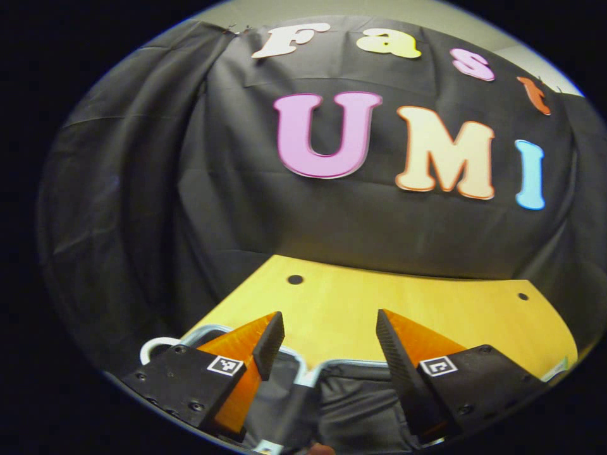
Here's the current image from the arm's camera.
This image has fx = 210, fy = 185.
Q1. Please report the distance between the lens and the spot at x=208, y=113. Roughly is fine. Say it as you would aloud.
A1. fifty-nine centimetres

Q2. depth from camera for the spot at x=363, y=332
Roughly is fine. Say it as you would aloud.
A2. thirty-seven centimetres

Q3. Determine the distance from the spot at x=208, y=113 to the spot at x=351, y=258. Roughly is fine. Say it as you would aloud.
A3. eighty centimetres

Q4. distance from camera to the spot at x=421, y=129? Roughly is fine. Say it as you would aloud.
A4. forty-three centimetres

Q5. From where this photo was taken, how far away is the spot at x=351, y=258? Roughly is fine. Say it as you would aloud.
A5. sixty-four centimetres

